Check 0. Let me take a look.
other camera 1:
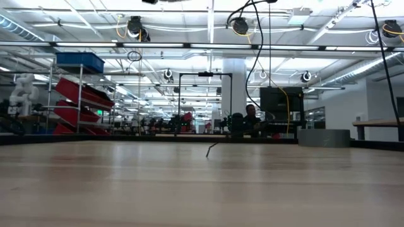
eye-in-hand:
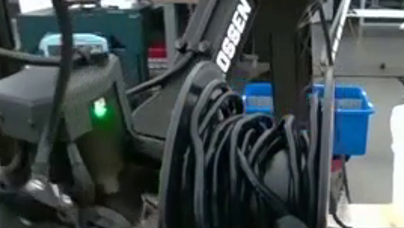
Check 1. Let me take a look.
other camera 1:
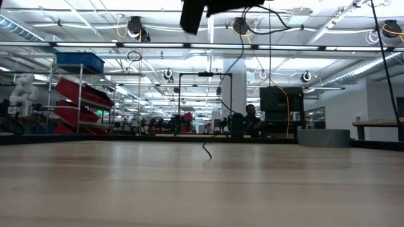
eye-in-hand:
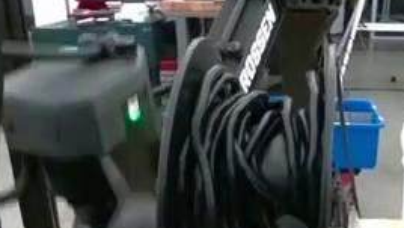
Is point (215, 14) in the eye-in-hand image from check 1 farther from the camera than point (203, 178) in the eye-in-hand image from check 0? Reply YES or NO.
YES
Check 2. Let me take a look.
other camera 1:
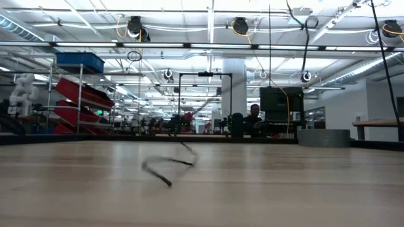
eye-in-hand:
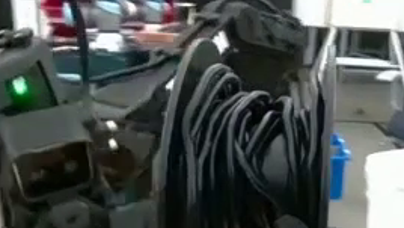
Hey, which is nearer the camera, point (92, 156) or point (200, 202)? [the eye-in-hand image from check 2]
Point (200, 202)
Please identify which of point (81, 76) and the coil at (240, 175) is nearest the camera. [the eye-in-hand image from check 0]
The coil at (240, 175)
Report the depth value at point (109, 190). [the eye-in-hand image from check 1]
About 9.4 inches
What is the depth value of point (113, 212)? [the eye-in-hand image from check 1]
About 9.4 inches
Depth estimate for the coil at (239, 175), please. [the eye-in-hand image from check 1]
About 5.2 inches
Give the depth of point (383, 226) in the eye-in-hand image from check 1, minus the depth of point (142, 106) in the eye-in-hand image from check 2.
12.9 inches
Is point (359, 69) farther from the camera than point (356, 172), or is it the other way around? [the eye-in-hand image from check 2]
Point (359, 69)
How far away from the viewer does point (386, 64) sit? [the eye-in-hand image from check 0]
About 192.7 inches
